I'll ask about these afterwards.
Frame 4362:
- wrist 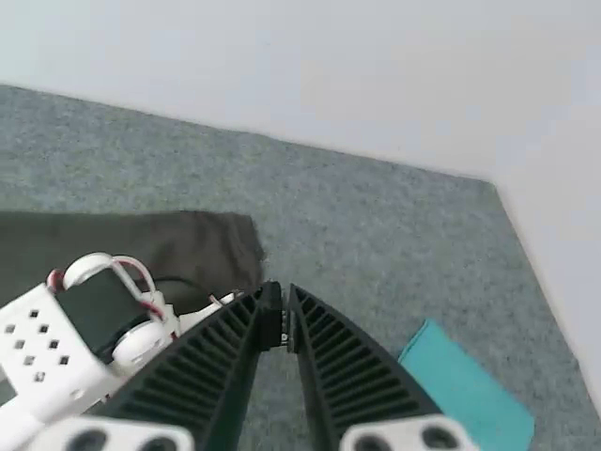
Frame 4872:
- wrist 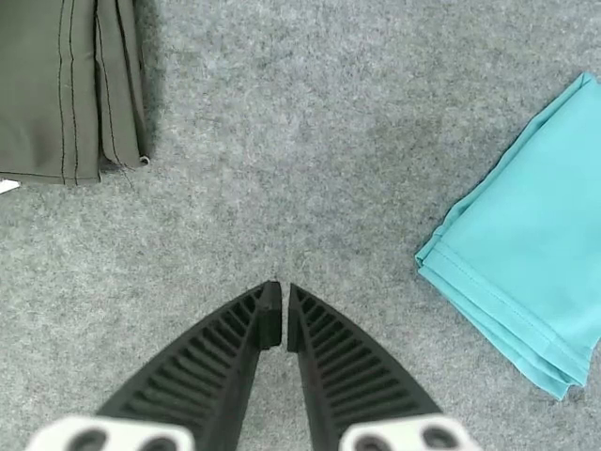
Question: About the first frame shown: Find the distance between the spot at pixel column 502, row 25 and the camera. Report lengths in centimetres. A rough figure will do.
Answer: 48 centimetres

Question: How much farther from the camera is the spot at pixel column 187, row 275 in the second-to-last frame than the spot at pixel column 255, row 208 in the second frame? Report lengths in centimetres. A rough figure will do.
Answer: 15 centimetres

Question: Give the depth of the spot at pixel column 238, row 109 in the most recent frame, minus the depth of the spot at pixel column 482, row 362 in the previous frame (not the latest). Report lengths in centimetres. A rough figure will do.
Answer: -21 centimetres

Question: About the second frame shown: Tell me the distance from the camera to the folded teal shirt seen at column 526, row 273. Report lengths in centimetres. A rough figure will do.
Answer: 28 centimetres

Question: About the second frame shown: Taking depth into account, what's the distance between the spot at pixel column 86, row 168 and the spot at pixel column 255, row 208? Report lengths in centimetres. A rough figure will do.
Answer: 10 centimetres

